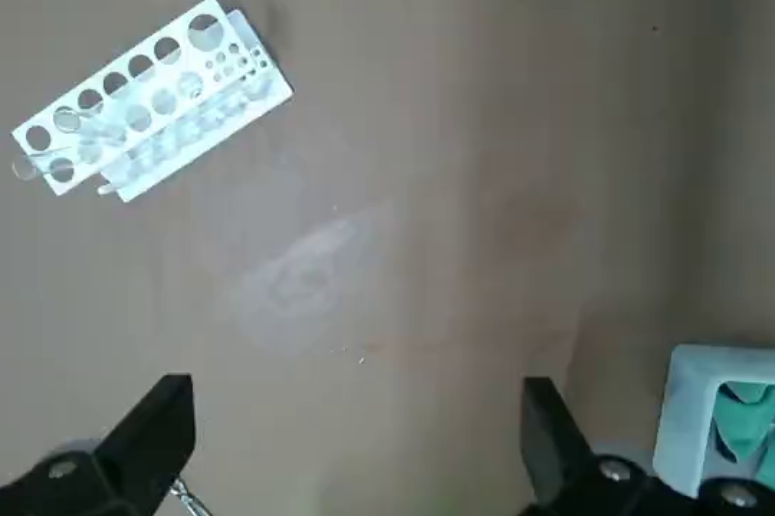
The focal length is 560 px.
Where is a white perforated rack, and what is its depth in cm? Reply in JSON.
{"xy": [202, 78], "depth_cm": 48.4}
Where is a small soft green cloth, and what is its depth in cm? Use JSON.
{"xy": [744, 423], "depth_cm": 61.2}
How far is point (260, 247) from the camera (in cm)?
61.6
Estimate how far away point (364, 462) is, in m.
0.674
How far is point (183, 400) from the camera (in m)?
0.179
